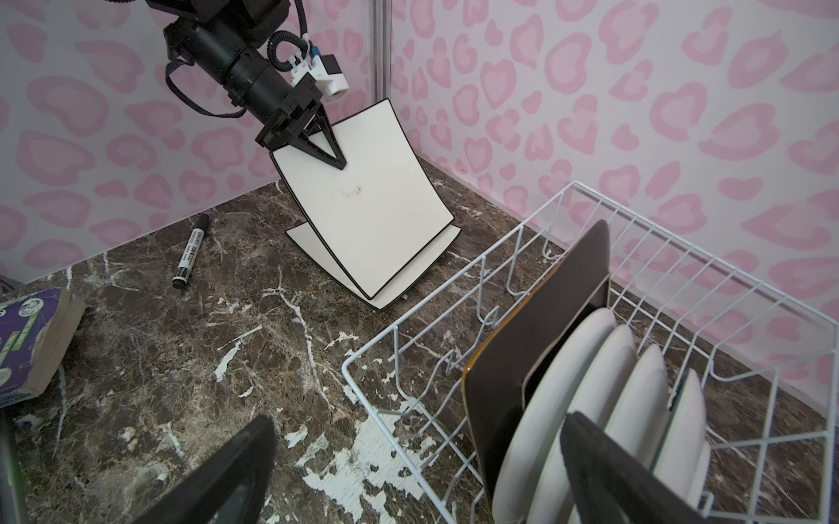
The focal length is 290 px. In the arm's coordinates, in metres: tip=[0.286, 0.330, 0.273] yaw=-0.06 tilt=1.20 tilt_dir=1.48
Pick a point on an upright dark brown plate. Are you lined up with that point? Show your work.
Upright dark brown plate: pixel (545, 326)
Where the gripper would land if lowered vertically: (395, 508)
Gap right in the picture ≈ 0.095 m
Gap up in the picture ≈ 0.079 m
Picture right, in the arm's axes = (cos(yaw), sin(yaw)) = (cos(-0.06), sin(-0.06)) = (0.998, -0.060)
Picture up, in the arm's axes = (-sin(yaw), cos(yaw)) = (0.060, 0.998)
Move = gap right × picture right + gap up × picture up = 0.095 × (0.998, -0.060) + 0.079 × (0.060, 0.998) = (0.100, 0.073) m
Goal = tip + move = (0.286, 0.330) + (0.100, 0.073) = (0.386, 0.403) m
Distance to move = √(0.100² + 0.073²) = 0.124 m
Lined up (within 0.02 m)? 0.124 ≥ 0.02, so no
